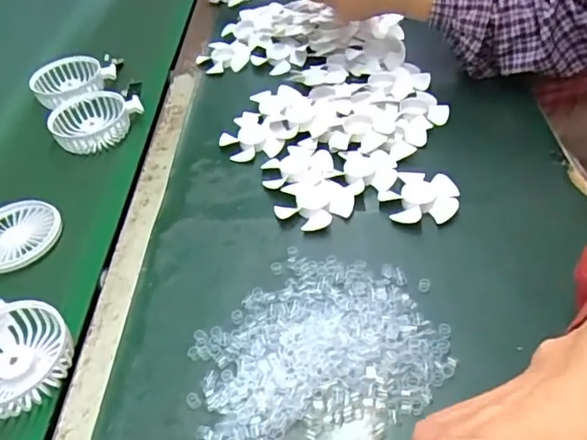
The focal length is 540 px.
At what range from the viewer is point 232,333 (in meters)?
0.41

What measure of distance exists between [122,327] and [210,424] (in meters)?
0.12

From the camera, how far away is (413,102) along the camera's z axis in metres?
0.59

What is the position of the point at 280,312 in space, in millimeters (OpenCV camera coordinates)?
(-10, 72, 414)

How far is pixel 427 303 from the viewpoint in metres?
0.41

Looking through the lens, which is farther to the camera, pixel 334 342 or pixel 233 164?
pixel 233 164

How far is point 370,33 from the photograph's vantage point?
0.70m

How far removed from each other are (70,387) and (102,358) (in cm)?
3.0

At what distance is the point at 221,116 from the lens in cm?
61.1

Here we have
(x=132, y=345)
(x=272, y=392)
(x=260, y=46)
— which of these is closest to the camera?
(x=272, y=392)

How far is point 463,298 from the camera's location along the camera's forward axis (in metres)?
0.42

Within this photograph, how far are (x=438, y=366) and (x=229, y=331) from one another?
156 mm

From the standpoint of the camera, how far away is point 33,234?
1.732 feet

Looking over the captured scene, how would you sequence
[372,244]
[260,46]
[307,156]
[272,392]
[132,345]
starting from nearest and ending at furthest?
[272,392]
[132,345]
[372,244]
[307,156]
[260,46]

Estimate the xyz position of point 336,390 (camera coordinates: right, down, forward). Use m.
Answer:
(0.030, 0.116, 0.363)

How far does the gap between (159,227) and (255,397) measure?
205 millimetres

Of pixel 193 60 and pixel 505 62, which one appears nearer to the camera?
pixel 505 62

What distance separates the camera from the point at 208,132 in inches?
23.59

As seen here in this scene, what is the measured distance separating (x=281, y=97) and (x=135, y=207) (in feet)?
0.69

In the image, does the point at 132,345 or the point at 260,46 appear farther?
the point at 260,46

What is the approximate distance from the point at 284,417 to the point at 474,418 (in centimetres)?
16.0

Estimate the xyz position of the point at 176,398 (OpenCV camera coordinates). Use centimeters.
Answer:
(-8.2, 12.6, 38.0)

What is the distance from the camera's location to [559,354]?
0.822ft
